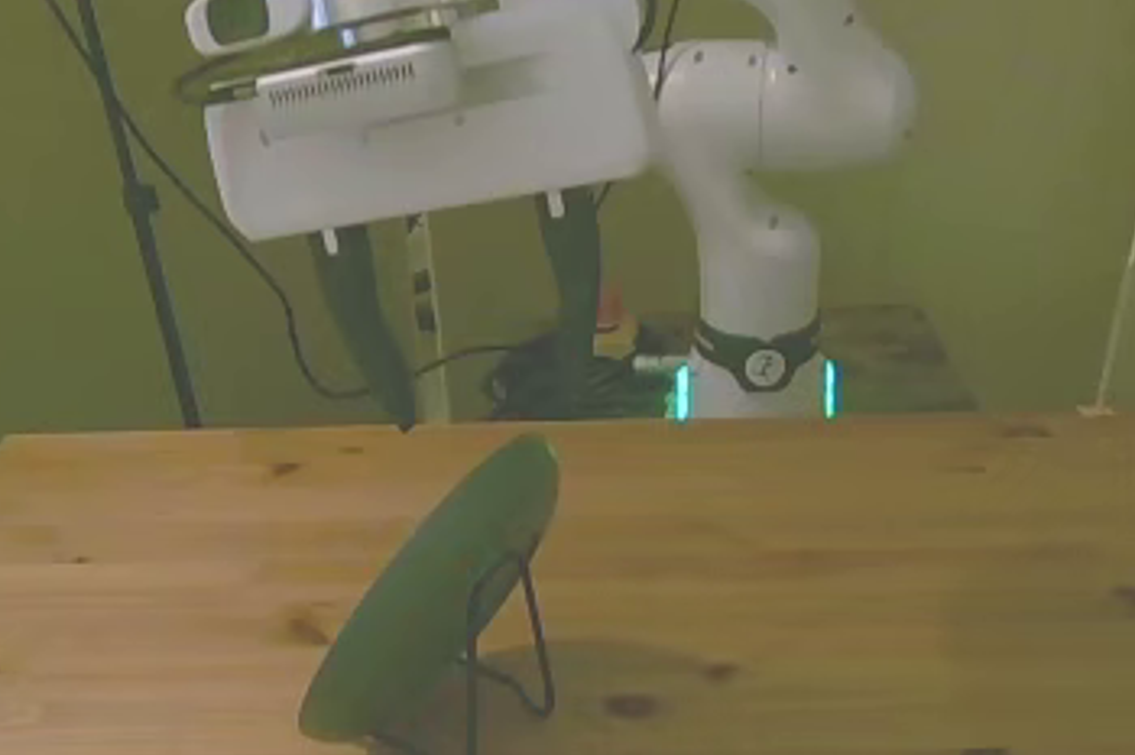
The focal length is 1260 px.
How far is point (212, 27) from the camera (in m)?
0.521
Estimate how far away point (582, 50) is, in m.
0.496
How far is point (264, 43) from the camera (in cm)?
52.5
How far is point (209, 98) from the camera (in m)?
0.543
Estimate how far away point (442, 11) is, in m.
0.510
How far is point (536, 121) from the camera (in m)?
0.513
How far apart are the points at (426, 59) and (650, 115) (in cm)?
9.5
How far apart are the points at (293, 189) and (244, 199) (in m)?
0.025
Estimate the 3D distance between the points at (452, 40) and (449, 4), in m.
0.015
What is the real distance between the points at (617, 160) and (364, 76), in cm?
11.5
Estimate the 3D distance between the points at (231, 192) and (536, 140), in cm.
14.6
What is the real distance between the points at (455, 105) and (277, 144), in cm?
8.6
